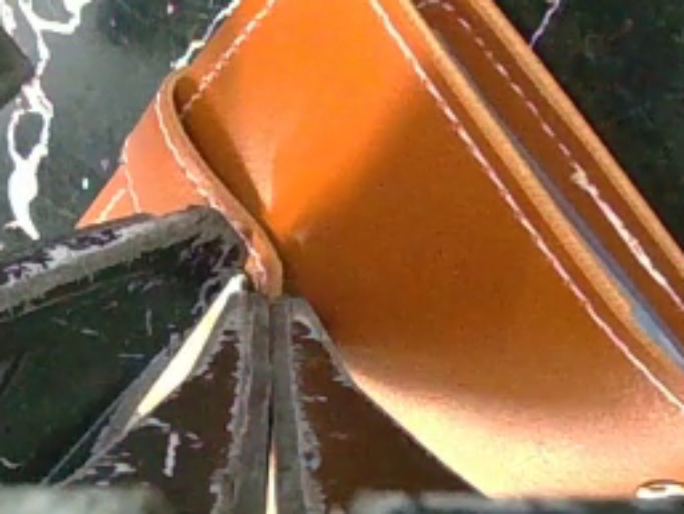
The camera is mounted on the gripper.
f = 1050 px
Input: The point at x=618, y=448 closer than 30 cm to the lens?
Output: yes
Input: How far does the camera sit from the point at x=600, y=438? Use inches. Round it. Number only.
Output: 5
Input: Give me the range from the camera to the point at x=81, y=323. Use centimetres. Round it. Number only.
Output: 12
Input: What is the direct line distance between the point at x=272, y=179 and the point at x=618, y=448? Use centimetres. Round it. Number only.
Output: 5
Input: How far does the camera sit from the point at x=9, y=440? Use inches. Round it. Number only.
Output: 5
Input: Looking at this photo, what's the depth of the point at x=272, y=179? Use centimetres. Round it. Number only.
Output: 14
